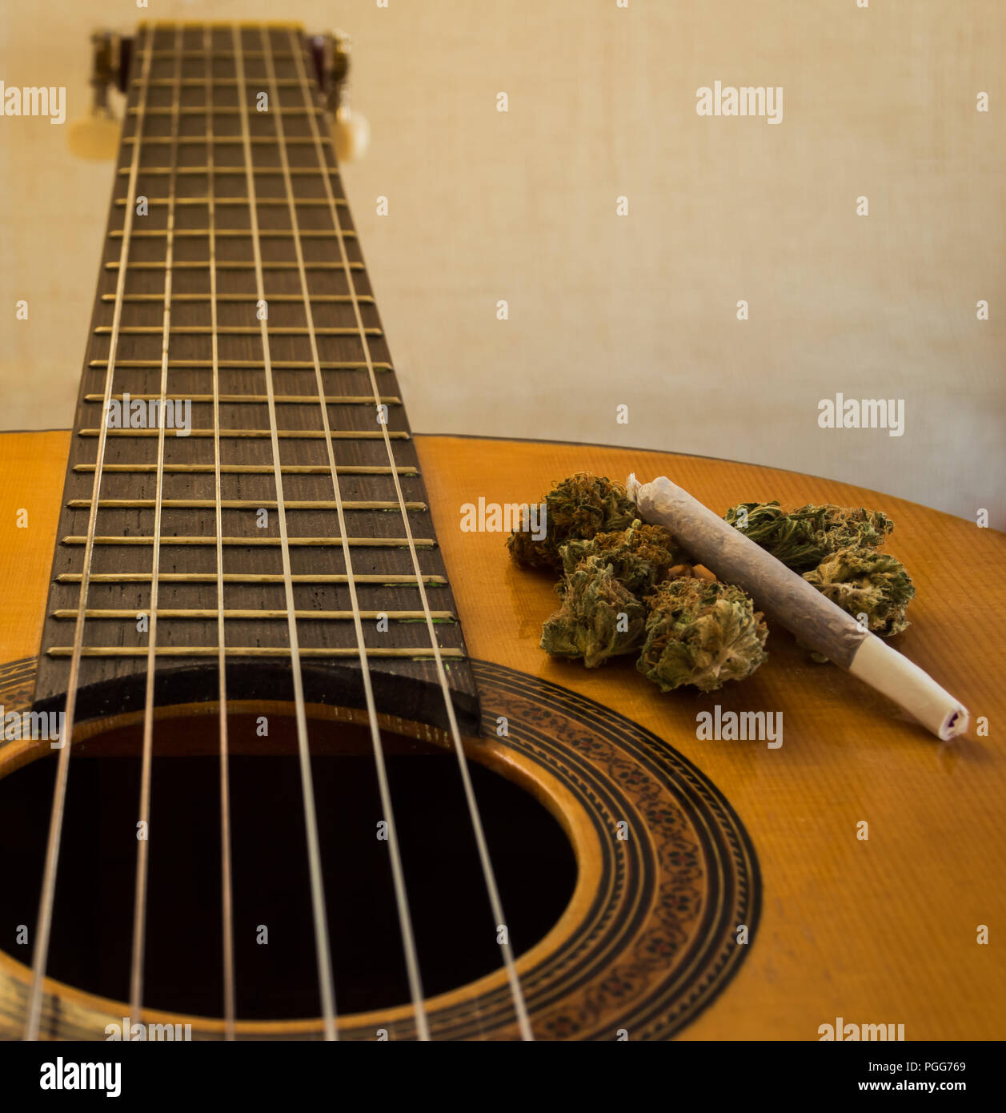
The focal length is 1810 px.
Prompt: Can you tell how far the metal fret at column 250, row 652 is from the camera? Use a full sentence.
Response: The z-distance from the camera to the metal fret at column 250, row 652 is 31.6 centimeters.

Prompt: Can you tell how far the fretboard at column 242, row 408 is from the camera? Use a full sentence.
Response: The z-distance from the camera to the fretboard at column 242, row 408 is 38.6 centimeters.

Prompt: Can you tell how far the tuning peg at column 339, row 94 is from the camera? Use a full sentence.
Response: The z-distance from the camera to the tuning peg at column 339, row 94 is 52.8 centimeters.

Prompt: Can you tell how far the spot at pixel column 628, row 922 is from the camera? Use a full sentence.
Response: The z-distance from the camera to the spot at pixel column 628, row 922 is 27.1 centimeters.

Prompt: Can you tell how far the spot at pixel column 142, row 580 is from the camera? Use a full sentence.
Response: The z-distance from the camera to the spot at pixel column 142, row 580 is 33.1 centimeters.

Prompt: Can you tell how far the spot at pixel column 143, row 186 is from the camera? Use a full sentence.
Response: The z-distance from the camera to the spot at pixel column 143, row 186 is 46.7 centimeters.

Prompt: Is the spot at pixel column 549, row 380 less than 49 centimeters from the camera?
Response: no

